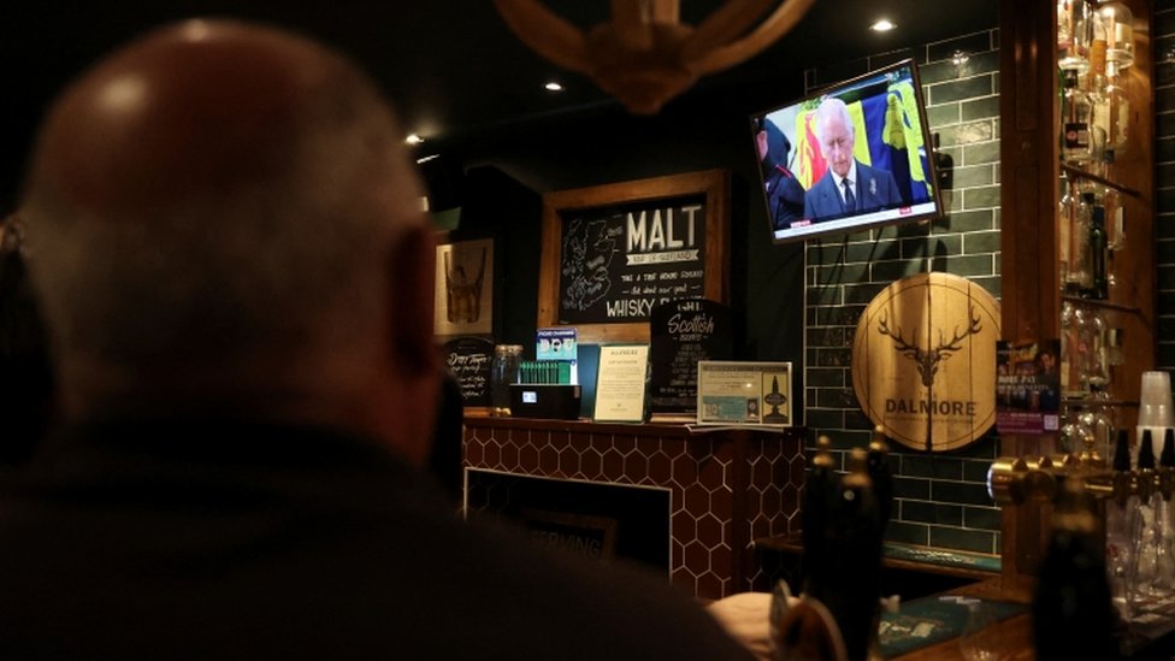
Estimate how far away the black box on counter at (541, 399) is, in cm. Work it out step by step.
Edge pixels: (510, 401), (581, 402)
Actual size ~ 35.1 cm
Size in pixels = sqrt((581 - 510)**2 + (402 - 401)**2) = 71 px
Focal length ~ 1040 px
Depth = focal length * actual size / size in pixels = 1040 * 35.1 / 71 = 514.1 cm
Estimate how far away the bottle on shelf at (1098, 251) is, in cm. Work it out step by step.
Edge pixels: (1098, 204), (1098, 299)
Actual size ~ 30.5 cm
Size in pixels = 299 - 204 = 95 px
Depth = focal length * actual size / size in pixels = 1040 * 30.5 / 95 = 333.9 cm
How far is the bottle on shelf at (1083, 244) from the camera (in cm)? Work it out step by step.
Edge pixels: (1083, 192), (1082, 297)
Actual size ~ 33.2 cm
Size in pixels = sqrt((1083 - 1082)**2 + (297 - 192)**2) = 105 px
Depth = focal length * actual size / size in pixels = 1040 * 33.2 / 105 = 328.8 cm
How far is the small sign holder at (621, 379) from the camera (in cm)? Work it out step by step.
Edge pixels: (624, 344), (619, 422)
Actual size ~ 37.8 cm
Size in pixels = sqrt((624 - 619)**2 + (422 - 344)**2) = 78 px
Depth = focal length * actual size / size in pixels = 1040 * 37.8 / 78 = 504.0 cm
